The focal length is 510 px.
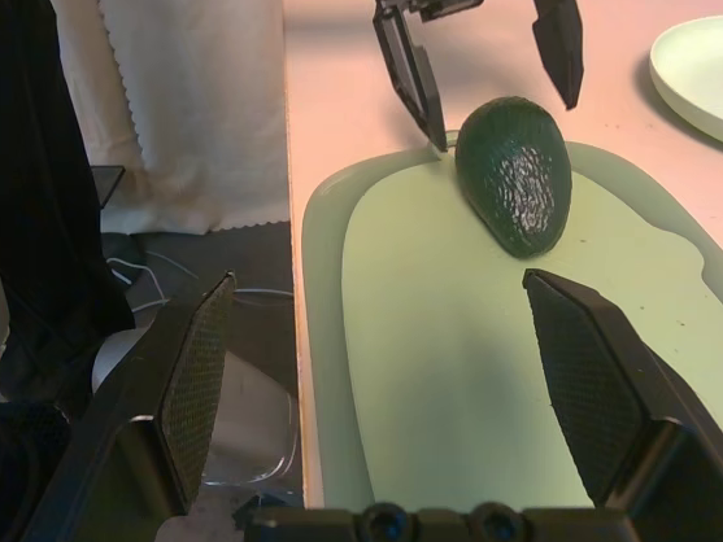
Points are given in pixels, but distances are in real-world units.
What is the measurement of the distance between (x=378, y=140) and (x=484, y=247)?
4.74 inches

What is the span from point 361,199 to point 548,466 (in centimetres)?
17.7

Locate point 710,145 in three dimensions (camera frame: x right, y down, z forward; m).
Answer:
(0.227, -0.082, 0.337)

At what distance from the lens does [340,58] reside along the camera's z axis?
17.34 inches

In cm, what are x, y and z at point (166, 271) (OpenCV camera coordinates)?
(-50.6, 0.1, 130.1)

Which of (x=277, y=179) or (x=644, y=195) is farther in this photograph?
(x=277, y=179)

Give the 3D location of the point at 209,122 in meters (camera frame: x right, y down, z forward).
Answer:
(-0.381, -0.373, 1.249)

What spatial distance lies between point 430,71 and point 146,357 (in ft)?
0.73

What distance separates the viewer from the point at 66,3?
1009 mm

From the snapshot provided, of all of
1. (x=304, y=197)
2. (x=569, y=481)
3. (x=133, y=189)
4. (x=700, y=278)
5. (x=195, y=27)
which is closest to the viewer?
(x=569, y=481)

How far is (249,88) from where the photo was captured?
1.22m

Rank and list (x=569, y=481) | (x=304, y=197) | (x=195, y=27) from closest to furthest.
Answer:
(x=569, y=481), (x=304, y=197), (x=195, y=27)

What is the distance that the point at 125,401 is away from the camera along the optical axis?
8.0 cm

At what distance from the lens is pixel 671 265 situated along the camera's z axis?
268mm

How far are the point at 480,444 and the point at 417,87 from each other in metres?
0.18

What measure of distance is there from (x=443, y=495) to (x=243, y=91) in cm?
118.9

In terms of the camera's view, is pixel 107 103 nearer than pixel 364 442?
No

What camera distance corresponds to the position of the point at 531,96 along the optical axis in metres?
0.38

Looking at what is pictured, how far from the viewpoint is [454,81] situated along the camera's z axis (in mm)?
404

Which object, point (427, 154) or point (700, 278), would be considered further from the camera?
point (427, 154)

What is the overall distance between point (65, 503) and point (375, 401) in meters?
0.17

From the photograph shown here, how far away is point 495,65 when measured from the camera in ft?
1.36

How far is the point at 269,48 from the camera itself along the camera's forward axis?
3.812ft
